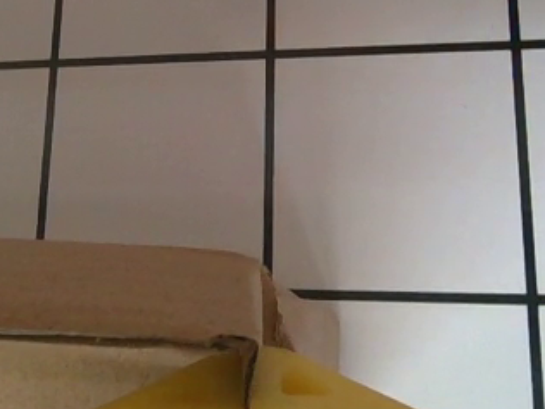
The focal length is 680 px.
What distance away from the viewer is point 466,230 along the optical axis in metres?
0.27

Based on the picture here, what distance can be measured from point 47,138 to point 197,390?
0.24 meters

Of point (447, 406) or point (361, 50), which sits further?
point (361, 50)

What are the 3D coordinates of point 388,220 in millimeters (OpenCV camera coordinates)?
(46, 6, 275)

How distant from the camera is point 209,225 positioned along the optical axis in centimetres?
28.4

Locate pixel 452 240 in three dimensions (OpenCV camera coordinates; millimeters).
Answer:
(69, 13, 271)

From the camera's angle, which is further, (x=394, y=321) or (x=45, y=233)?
(x=45, y=233)

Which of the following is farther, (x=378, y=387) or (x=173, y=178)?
(x=173, y=178)

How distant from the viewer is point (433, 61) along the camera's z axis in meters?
0.28

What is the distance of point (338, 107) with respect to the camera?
0.28 meters

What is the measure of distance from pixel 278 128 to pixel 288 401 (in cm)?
21.3

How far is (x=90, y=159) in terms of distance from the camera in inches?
11.59

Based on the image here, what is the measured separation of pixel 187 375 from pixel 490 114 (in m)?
0.22

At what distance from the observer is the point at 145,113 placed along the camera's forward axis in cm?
29.4

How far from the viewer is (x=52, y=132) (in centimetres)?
29.8

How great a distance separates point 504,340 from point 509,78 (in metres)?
0.10

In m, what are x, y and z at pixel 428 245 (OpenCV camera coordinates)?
(0.060, 0.016, 0.272)

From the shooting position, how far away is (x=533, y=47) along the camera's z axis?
275 mm

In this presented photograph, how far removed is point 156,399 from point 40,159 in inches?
9.46

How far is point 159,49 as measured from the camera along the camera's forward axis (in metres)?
0.30

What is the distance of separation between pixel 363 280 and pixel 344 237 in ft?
0.06
